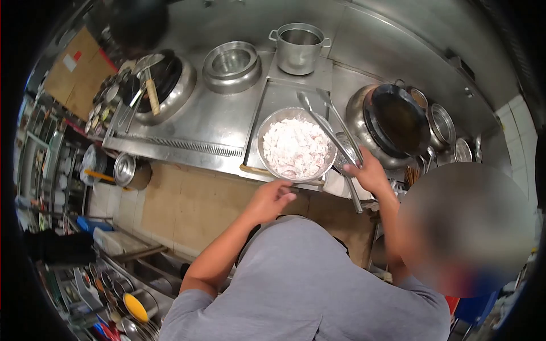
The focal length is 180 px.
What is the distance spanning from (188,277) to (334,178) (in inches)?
27.62

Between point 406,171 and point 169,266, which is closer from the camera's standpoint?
point 406,171

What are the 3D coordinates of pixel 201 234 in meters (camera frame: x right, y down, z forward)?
(-0.743, 0.604, 1.412)

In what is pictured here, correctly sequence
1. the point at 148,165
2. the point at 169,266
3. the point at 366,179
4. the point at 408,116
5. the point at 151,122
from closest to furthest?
the point at 366,179 → the point at 408,116 → the point at 151,122 → the point at 169,266 → the point at 148,165

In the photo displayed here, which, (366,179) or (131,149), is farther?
(131,149)

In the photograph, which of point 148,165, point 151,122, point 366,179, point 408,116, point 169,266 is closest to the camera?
point 366,179

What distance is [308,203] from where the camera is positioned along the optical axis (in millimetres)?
1526

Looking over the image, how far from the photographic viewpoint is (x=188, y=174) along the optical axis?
4.884 ft

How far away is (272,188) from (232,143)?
1.669ft

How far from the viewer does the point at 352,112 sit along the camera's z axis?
35.89 inches

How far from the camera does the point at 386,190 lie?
1.238 feet

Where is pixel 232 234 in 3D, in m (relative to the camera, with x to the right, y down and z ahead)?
(-0.118, 0.160, 0.391)

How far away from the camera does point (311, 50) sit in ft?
2.54

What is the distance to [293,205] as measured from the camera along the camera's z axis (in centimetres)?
151.6

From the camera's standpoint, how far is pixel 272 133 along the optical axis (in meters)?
0.76

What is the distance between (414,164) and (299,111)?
2.657 ft

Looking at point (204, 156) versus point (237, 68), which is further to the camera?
point (237, 68)

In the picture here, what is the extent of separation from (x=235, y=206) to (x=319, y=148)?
3.332 ft

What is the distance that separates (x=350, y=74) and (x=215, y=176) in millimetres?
1422

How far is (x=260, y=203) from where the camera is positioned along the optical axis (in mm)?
436

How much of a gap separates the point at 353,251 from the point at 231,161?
140.3 cm

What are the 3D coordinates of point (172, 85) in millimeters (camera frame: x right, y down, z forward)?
(-647, -488, 799)

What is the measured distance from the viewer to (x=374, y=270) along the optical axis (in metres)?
1.25
